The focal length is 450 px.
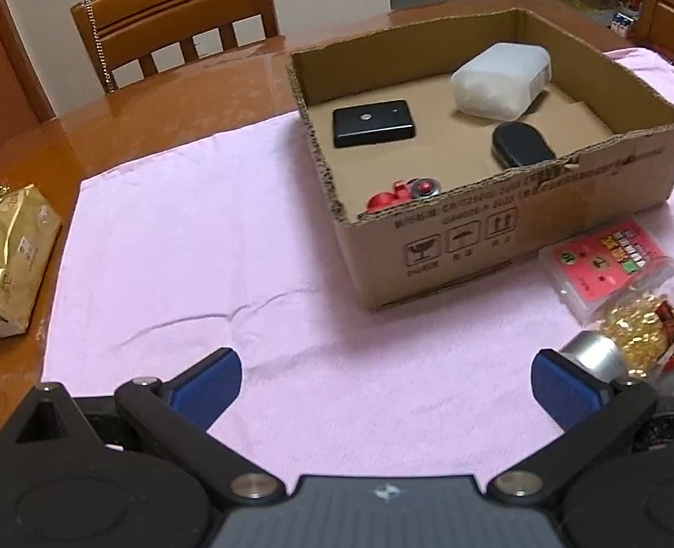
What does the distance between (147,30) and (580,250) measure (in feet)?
2.657

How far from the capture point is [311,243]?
31.3cm

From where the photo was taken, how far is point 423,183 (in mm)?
270

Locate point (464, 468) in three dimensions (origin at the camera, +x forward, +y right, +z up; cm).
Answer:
(20.1, 6.1, -9.7)

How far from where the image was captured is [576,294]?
0.779 feet

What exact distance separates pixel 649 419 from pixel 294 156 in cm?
34.9

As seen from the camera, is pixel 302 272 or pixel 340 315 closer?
pixel 340 315

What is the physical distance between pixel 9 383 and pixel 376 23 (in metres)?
0.622

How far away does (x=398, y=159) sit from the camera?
33.4cm

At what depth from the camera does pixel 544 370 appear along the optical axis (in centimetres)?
12.0

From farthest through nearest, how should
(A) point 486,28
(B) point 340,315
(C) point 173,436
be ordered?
1. (A) point 486,28
2. (B) point 340,315
3. (C) point 173,436

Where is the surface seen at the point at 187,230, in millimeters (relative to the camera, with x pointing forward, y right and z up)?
(344, -119, 33)

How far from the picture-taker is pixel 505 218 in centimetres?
23.5

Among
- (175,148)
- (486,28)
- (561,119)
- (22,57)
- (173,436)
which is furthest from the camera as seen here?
(22,57)

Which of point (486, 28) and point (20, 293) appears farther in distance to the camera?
point (486, 28)

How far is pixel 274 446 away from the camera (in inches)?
8.89

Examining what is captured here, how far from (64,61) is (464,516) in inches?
92.25

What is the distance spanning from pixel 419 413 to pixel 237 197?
22.6 cm

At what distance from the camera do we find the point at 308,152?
14.95 inches

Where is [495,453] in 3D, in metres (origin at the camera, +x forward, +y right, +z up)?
(0.202, 0.076, -0.091)

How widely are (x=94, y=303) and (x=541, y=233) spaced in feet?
1.058

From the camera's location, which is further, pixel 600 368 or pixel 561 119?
pixel 561 119

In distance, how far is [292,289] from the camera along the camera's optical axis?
29.0cm
